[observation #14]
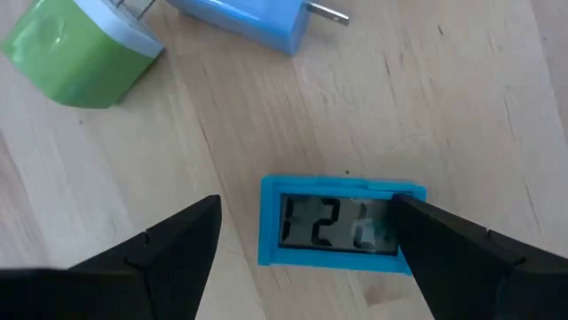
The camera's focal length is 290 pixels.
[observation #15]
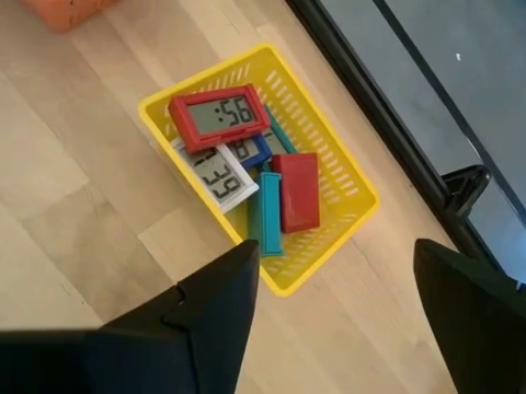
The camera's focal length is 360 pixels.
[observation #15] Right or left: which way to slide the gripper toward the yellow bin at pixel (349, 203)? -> right
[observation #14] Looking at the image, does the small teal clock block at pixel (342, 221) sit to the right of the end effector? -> yep
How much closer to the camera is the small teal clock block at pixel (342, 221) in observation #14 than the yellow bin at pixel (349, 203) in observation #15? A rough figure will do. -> 18cm
